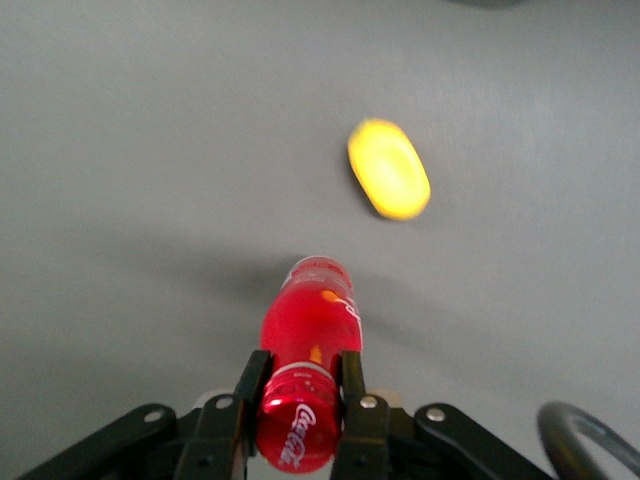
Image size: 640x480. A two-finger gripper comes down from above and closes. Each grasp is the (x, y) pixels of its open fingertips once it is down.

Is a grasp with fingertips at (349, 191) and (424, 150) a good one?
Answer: Yes

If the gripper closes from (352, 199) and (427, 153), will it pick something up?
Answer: Yes

